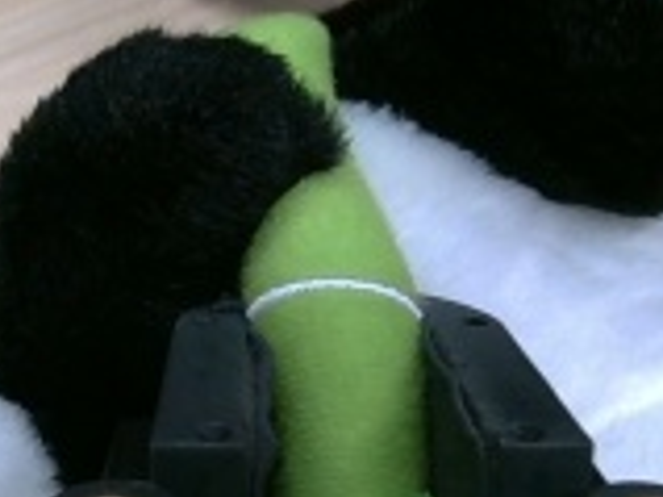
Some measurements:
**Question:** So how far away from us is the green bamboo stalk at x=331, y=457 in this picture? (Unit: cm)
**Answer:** 8.9 cm

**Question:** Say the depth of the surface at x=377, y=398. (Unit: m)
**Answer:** 0.093 m

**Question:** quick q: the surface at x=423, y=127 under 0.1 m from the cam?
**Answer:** no

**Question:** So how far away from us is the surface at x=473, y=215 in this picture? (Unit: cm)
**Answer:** 13.9 cm

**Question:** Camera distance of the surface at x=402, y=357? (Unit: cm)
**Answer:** 9.8 cm

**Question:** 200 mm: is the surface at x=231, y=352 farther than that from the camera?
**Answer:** no

